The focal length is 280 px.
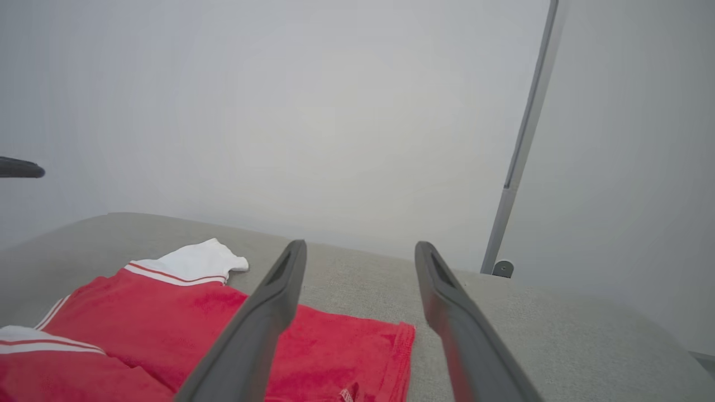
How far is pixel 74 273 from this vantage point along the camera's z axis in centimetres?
38.1

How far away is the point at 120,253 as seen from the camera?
43.2 cm

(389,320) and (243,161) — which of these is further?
(243,161)

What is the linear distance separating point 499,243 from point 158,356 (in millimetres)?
633

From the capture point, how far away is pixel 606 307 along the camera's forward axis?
14.42 inches

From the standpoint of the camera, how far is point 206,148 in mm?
676

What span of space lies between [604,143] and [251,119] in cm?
72.6

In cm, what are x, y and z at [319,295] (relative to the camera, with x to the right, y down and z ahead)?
(-4.6, 12.0, 34.8)

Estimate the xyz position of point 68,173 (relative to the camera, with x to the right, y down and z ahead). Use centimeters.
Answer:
(-79.1, -7.7, 72.6)

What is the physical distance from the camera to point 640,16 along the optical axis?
1.366ft

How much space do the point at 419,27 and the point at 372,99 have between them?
0.491 ft

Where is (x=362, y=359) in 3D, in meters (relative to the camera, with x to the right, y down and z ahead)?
(0.006, 0.153, 0.263)

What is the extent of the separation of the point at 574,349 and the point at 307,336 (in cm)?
29.2

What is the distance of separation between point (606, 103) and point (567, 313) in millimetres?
392

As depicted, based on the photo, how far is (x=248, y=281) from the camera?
369mm

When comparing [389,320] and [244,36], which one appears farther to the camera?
[244,36]

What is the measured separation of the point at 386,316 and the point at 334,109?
0.426 m

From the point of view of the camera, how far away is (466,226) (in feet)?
1.990

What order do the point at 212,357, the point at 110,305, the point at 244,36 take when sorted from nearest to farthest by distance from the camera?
the point at 212,357, the point at 110,305, the point at 244,36

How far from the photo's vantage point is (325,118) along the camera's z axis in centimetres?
59.0

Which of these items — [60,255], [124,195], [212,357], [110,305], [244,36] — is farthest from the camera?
[124,195]

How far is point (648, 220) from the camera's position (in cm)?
53.4

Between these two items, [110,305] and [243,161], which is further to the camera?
[243,161]
